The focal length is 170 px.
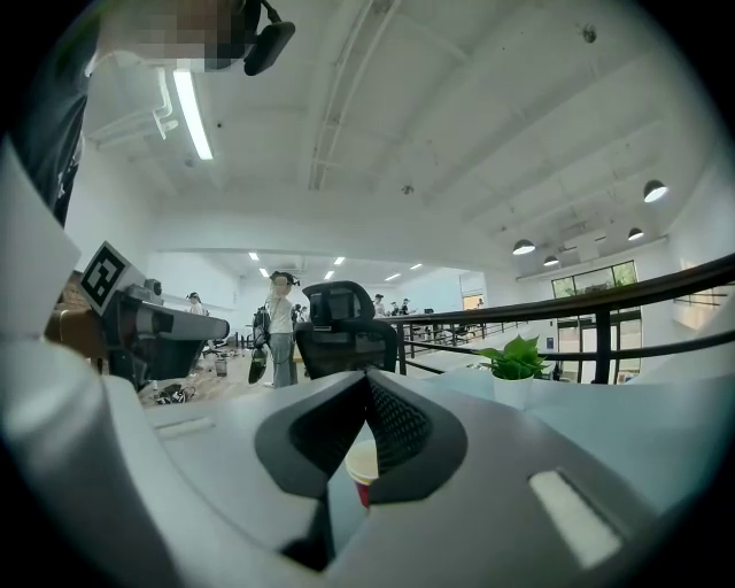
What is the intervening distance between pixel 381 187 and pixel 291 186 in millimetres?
1706

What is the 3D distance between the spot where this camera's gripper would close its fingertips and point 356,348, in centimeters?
55.2

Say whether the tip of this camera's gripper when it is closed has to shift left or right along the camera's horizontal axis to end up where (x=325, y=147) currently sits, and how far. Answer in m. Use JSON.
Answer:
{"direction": "left", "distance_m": 0.613}

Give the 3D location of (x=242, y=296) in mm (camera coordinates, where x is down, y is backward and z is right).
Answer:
(245, -4638, -3849)

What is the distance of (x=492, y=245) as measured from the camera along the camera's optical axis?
177.99 inches

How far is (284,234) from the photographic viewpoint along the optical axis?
8.747 ft

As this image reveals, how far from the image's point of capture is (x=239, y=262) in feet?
14.90

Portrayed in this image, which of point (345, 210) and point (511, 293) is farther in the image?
point (511, 293)

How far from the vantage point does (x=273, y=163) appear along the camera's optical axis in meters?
2.19

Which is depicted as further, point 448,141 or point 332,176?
point 332,176

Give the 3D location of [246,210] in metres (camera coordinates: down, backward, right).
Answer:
(-1.323, -2.439, -2.071)

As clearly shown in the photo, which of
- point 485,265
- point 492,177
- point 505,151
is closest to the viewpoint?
point 505,151

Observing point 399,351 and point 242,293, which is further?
point 242,293

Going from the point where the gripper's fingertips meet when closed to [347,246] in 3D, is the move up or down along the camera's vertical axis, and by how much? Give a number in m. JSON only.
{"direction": "up", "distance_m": 0.820}

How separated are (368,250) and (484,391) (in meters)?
2.96

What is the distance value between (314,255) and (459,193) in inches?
129.82

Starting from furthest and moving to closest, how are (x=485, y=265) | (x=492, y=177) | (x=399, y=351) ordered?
(x=485, y=265) > (x=492, y=177) > (x=399, y=351)

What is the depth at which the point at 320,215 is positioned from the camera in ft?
9.54

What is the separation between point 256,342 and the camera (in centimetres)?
162.5

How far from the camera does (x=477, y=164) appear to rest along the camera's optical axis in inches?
95.47

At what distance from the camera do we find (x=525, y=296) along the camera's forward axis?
4.90 m

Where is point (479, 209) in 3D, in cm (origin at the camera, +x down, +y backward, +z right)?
(-189.8, -353.9, 264.4)

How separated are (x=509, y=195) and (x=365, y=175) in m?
3.10

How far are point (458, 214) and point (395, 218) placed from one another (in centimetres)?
187.2

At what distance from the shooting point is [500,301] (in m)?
4.58

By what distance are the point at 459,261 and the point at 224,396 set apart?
209.35 inches

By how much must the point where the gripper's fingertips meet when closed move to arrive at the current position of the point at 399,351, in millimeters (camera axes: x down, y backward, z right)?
(524, -1416, 283)
